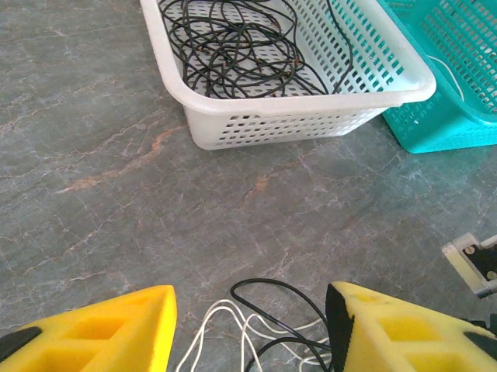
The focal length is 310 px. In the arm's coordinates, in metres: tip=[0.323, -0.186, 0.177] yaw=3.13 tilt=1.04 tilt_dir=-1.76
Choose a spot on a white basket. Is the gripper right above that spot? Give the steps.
White basket: at (390, 77)
Where the gripper would land: (189, 345)
Offset right in the picture ≈ 0.185 m
Offset up in the picture ≈ 0.256 m
Picture right, in the arm's axes = (cos(yaw), sin(yaw)) = (cos(3.13), sin(3.13)) = (-1.000, 0.012)
Picture up, in the arm's axes = (-sin(yaw), cos(yaw)) = (-0.012, -1.000)
Move = offset right * picture right + offset up * picture up = 0.185 * (-1.000, 0.012) + 0.256 * (-0.012, -1.000) = (-0.188, -0.254) m
Target = tip + move = (0.323, -0.186) + (-0.188, -0.254) = (0.135, -0.440) m
Distance to move = sqrt((-0.188)^2 + (-0.254)^2) = 0.316 m
Lined up (within 0.02 m)? 0.316 >= 0.02, so no
